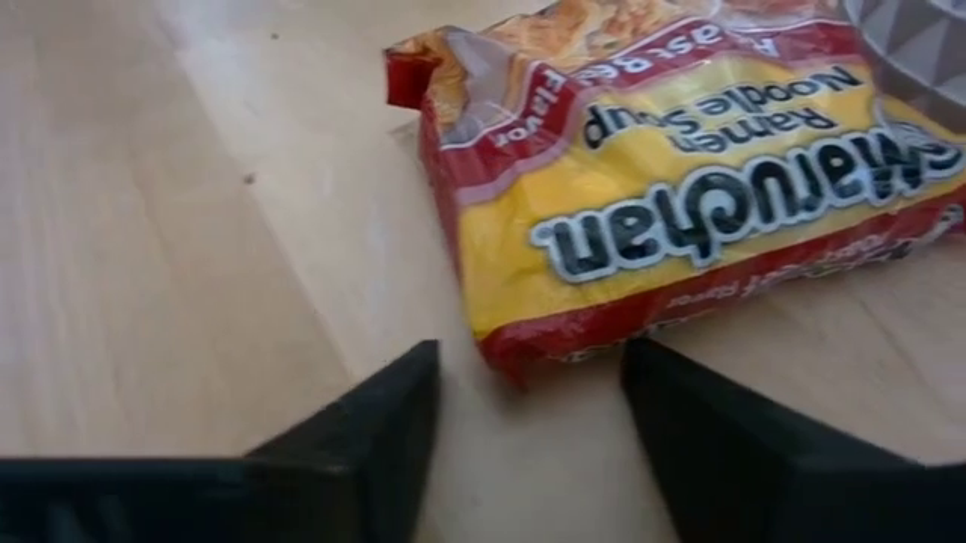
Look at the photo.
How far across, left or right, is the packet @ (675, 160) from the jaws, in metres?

Right 0.024 m.

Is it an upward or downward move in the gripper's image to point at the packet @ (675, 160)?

Up.

